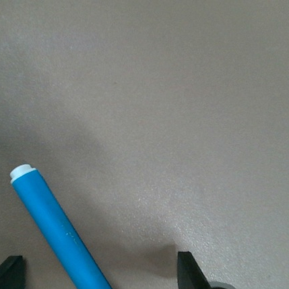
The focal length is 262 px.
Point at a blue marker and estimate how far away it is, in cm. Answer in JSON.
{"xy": [63, 240], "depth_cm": 13.3}
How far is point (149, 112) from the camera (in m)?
0.154
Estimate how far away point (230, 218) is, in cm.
15.3
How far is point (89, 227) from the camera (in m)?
0.144
